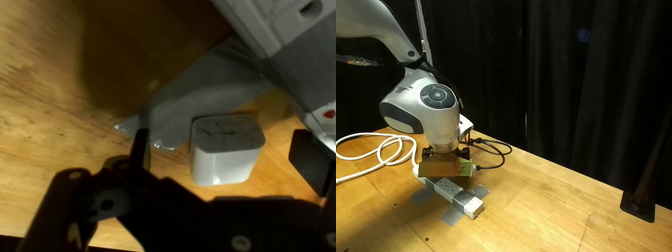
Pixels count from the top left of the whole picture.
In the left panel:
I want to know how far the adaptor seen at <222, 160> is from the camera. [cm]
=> Approx. 15.6 centimetres.
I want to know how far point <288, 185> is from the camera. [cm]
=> Approx. 26.8 centimetres.
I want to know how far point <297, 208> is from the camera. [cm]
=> Approx. 8.8 centimetres.
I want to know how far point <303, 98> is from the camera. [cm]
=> Approx. 11.8 centimetres.
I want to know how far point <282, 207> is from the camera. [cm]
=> Approx. 8.9 centimetres.
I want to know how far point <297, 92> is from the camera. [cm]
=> Approx. 11.5 centimetres.
